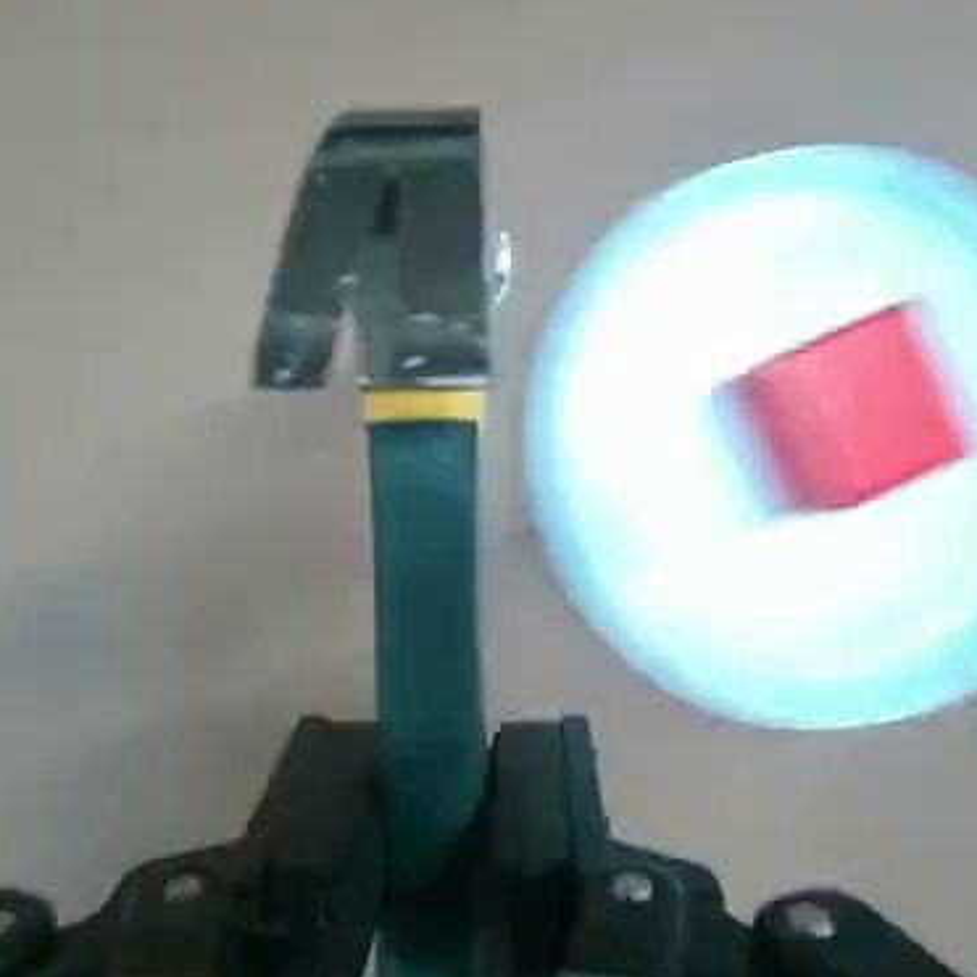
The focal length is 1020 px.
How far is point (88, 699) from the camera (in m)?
0.315
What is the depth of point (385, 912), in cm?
12.4
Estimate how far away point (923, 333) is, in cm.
29.5
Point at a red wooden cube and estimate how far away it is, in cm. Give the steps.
Location: (854, 404)
Opposite edges: (770, 453), (943, 375)
Size in the image = √((943 − 770)² + (453 − 375)²) = 190 px
Physical size ≈ 5.6 cm
Distance from the camera = focal length × physical size / size in the image = 1020 × 5.6 / 190 = 30.1 cm
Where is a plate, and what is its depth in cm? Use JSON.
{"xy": [641, 575], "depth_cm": 32.3}
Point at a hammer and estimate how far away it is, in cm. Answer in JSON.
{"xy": [425, 543], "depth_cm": 11.6}
